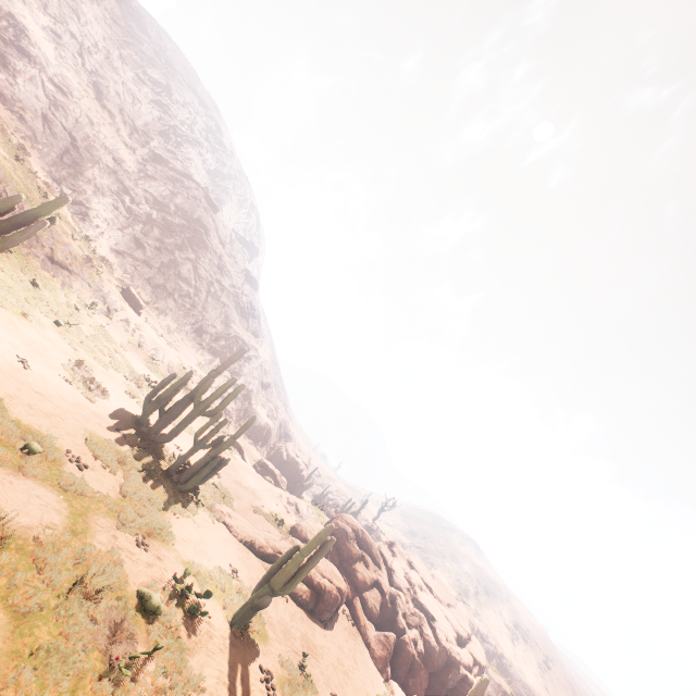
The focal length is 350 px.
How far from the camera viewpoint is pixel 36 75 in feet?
116

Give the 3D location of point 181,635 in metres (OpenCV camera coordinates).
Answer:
(-3.52, 6.07, 7.34)

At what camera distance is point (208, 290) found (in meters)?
48.5

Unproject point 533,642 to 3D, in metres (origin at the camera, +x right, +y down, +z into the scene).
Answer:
(32.83, 52.09, 61.62)

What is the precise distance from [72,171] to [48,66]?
13602 millimetres

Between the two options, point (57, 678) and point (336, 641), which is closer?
point (57, 678)

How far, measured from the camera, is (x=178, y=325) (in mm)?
41438

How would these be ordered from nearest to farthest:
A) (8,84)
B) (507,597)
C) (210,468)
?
(210,468), (8,84), (507,597)

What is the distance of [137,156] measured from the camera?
51.7m

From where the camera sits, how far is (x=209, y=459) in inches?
544

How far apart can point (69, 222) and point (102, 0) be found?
195 feet

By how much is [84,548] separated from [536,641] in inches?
3308

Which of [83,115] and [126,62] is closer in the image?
[83,115]

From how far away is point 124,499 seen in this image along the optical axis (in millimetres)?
9547

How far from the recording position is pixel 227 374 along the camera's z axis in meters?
45.0

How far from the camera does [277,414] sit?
178 ft

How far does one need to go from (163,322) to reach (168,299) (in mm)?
4033

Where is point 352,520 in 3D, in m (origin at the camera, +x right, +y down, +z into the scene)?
(0.33, 11.62, 23.47)

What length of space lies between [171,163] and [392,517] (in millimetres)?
80431

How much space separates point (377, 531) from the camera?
5716cm

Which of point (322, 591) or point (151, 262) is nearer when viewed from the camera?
point (322, 591)

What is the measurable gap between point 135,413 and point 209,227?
45501 mm

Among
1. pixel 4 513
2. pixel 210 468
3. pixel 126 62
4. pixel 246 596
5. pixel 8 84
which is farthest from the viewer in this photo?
pixel 126 62
